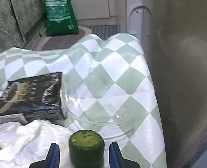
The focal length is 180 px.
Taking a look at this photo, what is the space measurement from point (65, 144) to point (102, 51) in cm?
13.5

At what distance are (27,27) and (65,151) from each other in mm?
1235

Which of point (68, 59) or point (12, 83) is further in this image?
point (68, 59)

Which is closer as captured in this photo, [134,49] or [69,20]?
[134,49]

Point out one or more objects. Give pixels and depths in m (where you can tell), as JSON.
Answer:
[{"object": "black packet", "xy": [35, 94], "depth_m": 0.167}, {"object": "fridge", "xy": [199, 22], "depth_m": 0.168}, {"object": "green sack", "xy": [60, 10], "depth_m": 1.259}, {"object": "round green vegetable stub", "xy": [86, 151], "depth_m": 0.120}, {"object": "clear plastic dish", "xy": [102, 108]}]

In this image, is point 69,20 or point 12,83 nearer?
point 12,83

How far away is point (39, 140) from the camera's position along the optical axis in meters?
0.137

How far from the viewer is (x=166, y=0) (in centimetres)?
27.7

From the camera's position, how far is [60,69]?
0.214 meters

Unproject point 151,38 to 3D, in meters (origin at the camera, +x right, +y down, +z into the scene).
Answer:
(0.139, -0.134, 0.487)

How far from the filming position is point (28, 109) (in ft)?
0.514

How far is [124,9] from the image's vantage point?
0.528m

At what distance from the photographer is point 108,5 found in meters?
1.347

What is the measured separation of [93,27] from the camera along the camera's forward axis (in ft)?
4.682

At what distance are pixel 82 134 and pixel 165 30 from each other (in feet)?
0.926

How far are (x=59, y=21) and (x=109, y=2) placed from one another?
0.434 m

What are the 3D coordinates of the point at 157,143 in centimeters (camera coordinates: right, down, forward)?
(4.5, 4.7, 13.5)

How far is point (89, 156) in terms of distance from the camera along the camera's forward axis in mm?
121
